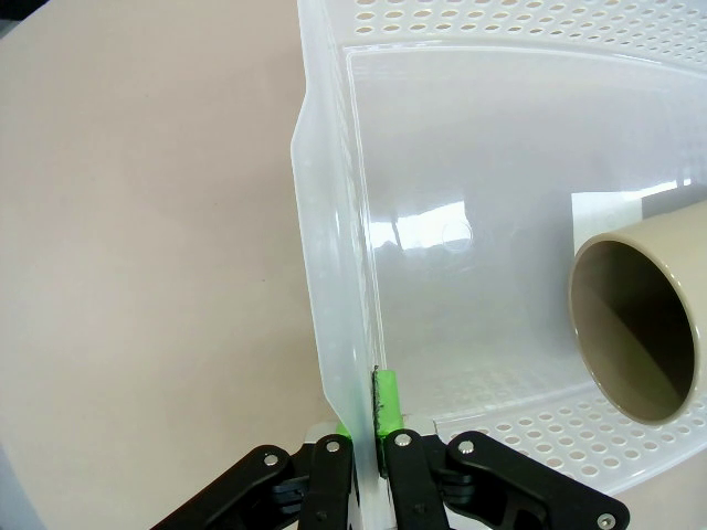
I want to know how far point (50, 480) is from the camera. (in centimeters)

29.5 centimeters

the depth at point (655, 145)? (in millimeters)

178 millimeters

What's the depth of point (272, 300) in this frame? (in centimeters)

22.6 centimeters

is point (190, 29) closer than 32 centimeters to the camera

yes

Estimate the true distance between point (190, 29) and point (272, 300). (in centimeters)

17.8 centimeters

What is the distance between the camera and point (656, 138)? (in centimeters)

17.7 centimeters

